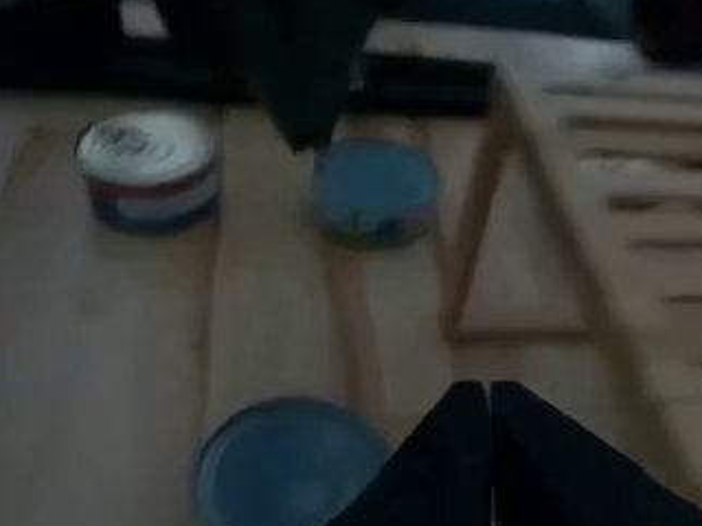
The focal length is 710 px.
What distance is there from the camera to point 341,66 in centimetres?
18.7

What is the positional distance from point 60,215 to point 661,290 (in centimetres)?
37.8

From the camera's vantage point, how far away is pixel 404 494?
6.9 centimetres

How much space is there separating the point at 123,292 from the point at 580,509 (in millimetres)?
390

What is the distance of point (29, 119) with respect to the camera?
0.545 m

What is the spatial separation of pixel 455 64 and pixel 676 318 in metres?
0.479

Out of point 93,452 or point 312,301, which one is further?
point 312,301

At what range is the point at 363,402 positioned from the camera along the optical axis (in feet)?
1.245

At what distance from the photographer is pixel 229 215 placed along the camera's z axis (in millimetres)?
485

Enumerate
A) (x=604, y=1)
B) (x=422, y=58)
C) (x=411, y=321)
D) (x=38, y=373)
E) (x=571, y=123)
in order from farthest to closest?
(x=604, y=1) > (x=422, y=58) > (x=411, y=321) > (x=38, y=373) > (x=571, y=123)

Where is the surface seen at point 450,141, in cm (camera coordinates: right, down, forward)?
(8.3, -9.9, 58.1)

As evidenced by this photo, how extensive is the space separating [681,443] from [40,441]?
0.954 ft

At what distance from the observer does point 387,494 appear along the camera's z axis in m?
0.069

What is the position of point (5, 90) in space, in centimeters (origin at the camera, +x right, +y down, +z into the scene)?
(-25.7, -12.9, 56.9)

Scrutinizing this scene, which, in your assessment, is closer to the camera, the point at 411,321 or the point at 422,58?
the point at 411,321

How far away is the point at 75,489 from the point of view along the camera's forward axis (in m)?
0.331

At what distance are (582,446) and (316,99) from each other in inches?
4.58

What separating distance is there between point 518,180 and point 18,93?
0.385 m

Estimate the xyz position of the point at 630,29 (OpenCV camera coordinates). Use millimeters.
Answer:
(1108, -924, 2752)

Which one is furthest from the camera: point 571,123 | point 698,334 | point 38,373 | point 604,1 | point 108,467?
point 604,1

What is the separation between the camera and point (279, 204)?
0.498 m

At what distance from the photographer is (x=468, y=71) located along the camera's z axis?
639 mm

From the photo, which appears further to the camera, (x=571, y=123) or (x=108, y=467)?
(x=108, y=467)
